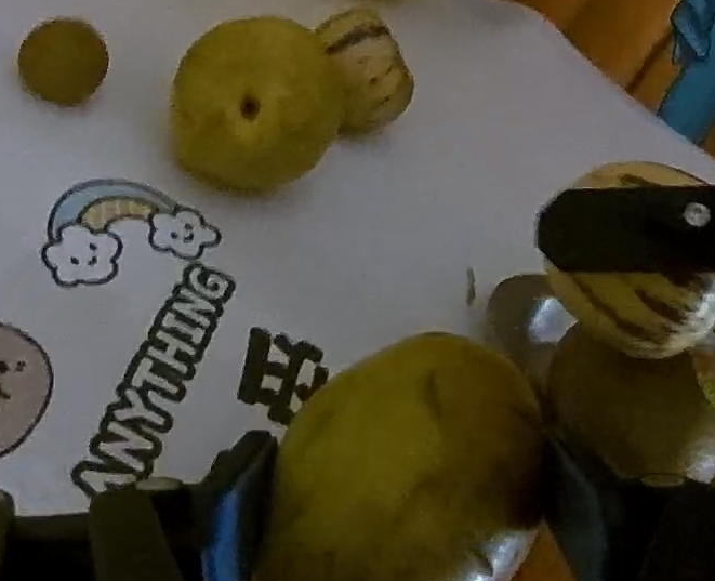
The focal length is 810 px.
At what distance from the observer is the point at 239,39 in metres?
0.225

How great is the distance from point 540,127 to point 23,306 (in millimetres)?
310

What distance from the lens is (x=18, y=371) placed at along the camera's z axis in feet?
0.557

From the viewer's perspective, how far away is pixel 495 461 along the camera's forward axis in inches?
4.81

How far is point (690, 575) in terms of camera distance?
0.077m

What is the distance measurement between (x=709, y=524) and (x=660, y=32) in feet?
2.520

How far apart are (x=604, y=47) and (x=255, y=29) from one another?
2.093 feet

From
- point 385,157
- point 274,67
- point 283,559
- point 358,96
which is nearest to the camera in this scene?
point 283,559

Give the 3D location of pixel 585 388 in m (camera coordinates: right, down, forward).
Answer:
(0.064, 0.028, 0.220)

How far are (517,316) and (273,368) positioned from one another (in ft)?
0.303

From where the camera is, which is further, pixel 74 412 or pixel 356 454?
pixel 74 412

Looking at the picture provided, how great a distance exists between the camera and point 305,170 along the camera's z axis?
0.242m

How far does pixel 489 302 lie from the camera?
11.02 inches

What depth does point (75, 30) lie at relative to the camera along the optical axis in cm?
23.3

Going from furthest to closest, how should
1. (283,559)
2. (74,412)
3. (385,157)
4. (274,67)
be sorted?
1. (385,157)
2. (274,67)
3. (74,412)
4. (283,559)

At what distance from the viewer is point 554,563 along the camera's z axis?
17.0 centimetres

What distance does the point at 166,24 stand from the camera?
304mm

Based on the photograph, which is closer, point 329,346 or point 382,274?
point 329,346

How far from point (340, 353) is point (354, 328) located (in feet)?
0.040

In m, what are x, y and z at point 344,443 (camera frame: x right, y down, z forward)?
(-0.002, 0.024, 0.127)

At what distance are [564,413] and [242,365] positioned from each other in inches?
3.60

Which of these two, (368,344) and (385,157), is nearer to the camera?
(368,344)

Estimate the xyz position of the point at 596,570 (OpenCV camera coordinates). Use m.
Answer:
(0.033, 0.040, 0.106)
